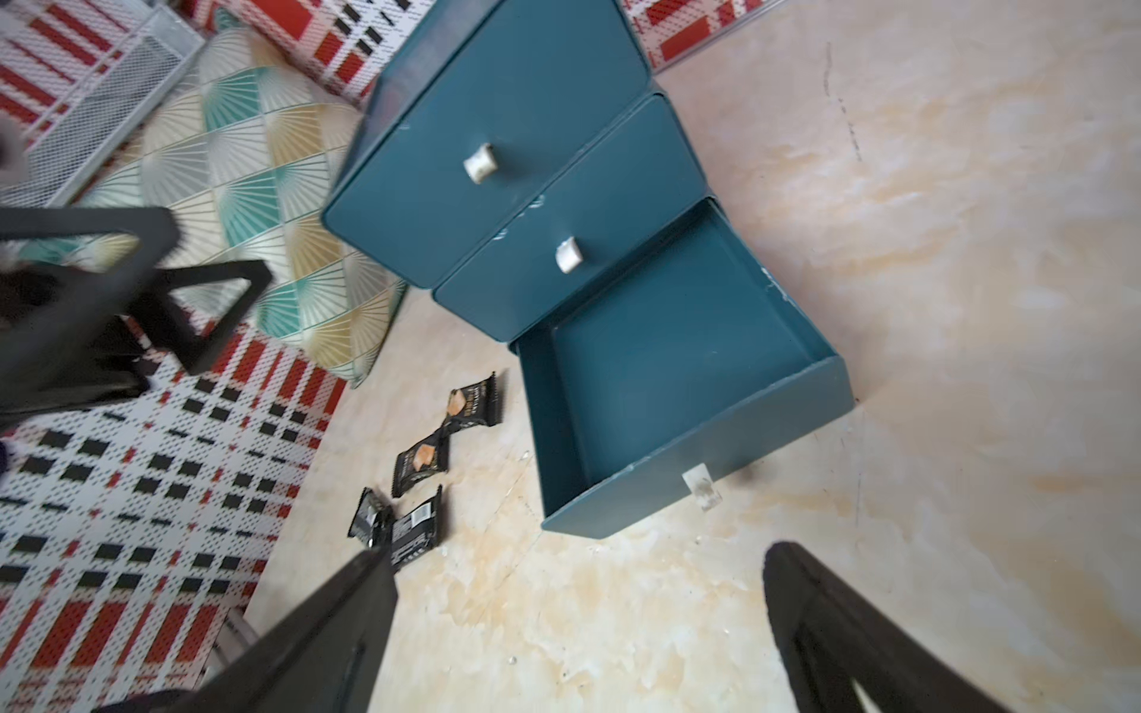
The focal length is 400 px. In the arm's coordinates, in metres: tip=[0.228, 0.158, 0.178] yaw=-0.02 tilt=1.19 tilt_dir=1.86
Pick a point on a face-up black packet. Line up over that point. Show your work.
Face-up black packet: pixel (473, 402)
Spot straight below the gripper: (771, 624)
Error right in the image ≈ -0.240 m
Error up in the image ≈ 0.186 m
Image right, in the arm's axes = (cos(yaw), sin(yaw)) = (cos(-0.02), sin(-0.02)) = (1.000, -0.020)
Image up, in the arm's axes = (-sin(yaw), cos(yaw)) = (0.020, 1.000)
Move = error right · image right + error up · image up = -0.240 · (1.000, -0.020) + 0.186 · (0.020, 1.000) = (-0.236, 0.191) m
Goal = tip + move = (0.228, 0.158) + (-0.236, 0.191) = (-0.008, 0.349) m
Distance to move = √((-0.236)² + 0.191²) = 0.304 m
Lined up before moving (within 0.02 m)? 0.304 ≥ 0.02, so no
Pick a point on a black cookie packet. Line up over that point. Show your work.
Black cookie packet: pixel (422, 461)
Spot straight below the gripper: (771, 624)
Error right in the image ≈ -0.315 m
Error up in the image ≈ 0.144 m
Image right, in the arm's axes = (cos(yaw), sin(yaw)) = (cos(-0.02), sin(-0.02)) = (1.000, -0.020)
Image up, in the arm's axes = (-sin(yaw), cos(yaw)) = (0.020, 1.000)
Move = error right · image right + error up · image up = -0.315 · (1.000, -0.020) + 0.144 · (0.020, 1.000) = (-0.312, 0.150) m
Goal = tip + move = (0.228, 0.158) + (-0.312, 0.150) = (-0.084, 0.308) m
Distance to move = √((-0.312)² + 0.150²) = 0.346 m
Lined up before moving (within 0.02 m)? 0.346 ≥ 0.02, so no
